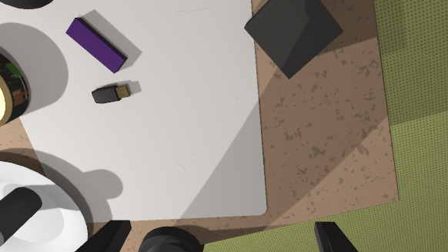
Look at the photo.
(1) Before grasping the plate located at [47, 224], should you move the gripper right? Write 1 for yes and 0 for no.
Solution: 0
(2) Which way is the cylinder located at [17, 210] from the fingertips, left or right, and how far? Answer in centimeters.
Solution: left by 28
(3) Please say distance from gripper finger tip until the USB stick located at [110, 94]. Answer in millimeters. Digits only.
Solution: 278
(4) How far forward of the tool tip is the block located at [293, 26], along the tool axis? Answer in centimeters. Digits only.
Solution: 18
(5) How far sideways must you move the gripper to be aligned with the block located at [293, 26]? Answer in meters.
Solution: right by 0.04
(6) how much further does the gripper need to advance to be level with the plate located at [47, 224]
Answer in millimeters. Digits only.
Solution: 249
